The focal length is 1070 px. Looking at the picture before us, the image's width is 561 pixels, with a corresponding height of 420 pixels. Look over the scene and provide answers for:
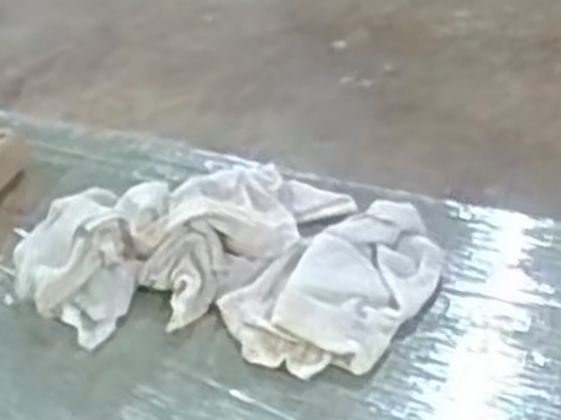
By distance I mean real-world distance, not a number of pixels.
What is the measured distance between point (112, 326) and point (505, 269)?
292mm

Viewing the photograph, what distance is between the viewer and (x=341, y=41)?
9.176 ft

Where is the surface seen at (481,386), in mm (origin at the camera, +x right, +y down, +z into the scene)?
(132, 116, 703)

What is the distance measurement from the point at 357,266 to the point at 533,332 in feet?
0.435

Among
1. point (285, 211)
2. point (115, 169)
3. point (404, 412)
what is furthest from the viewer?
point (115, 169)

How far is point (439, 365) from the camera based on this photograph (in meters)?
0.726

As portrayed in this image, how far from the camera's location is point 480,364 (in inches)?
28.29

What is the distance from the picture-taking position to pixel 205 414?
28.26 inches

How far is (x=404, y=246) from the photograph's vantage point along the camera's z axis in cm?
78.8

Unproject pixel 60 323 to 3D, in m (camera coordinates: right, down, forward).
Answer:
(-0.161, 0.083, 0.792)

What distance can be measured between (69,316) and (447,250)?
0.927ft

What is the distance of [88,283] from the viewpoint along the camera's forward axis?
0.806 meters

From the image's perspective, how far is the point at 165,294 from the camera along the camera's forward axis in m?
0.800

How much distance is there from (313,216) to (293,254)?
0.045m

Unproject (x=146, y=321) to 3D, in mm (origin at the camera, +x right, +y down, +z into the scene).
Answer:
(-98, 82, 790)

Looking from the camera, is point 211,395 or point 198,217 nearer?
point 211,395

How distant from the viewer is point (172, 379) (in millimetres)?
746

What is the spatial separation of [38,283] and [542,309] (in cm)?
36.9

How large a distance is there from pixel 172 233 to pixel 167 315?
0.063 metres

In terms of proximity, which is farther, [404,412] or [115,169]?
[115,169]

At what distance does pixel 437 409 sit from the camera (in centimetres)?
69.6

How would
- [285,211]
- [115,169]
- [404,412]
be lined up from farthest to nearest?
[115,169] → [285,211] → [404,412]

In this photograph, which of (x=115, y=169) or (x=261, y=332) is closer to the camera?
(x=261, y=332)
